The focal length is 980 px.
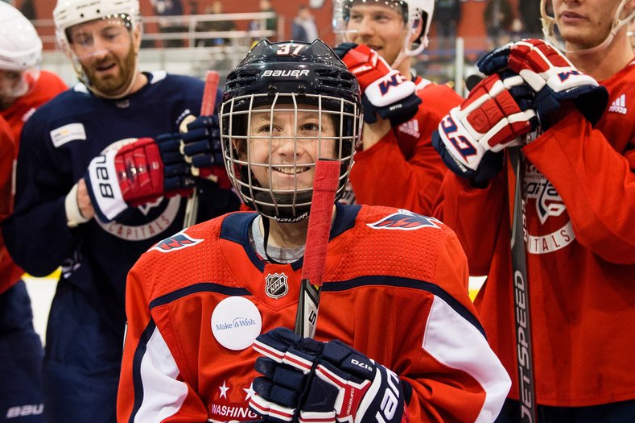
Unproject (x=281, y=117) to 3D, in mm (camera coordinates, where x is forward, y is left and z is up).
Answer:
(1395, 52, 134)

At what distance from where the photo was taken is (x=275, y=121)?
140cm

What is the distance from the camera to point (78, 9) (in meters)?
2.51

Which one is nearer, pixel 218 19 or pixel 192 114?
pixel 192 114

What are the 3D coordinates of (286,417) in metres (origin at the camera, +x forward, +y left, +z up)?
(1.19, 0.04, -0.25)

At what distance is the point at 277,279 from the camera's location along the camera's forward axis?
138 cm

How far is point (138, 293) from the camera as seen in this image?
1454 mm

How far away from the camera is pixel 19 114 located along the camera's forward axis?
11.3 ft

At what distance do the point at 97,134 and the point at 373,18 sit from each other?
2.50ft

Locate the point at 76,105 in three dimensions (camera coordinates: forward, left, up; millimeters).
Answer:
(2533, 625, 274)

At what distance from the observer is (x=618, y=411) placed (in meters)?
1.78

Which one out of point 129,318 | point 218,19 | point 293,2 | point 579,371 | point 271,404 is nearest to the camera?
point 271,404

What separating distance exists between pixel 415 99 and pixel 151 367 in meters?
1.00

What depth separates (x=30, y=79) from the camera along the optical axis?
3625mm

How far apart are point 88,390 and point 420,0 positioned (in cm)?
130

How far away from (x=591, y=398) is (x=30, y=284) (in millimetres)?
4875

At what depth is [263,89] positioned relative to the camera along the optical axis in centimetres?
140

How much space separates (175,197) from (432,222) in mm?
1177

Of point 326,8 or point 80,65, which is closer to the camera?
point 80,65

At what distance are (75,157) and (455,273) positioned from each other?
139 cm

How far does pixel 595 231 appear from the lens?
5.62ft

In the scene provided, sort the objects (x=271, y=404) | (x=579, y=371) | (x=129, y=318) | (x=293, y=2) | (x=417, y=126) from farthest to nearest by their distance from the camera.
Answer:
(x=293, y=2)
(x=417, y=126)
(x=579, y=371)
(x=129, y=318)
(x=271, y=404)
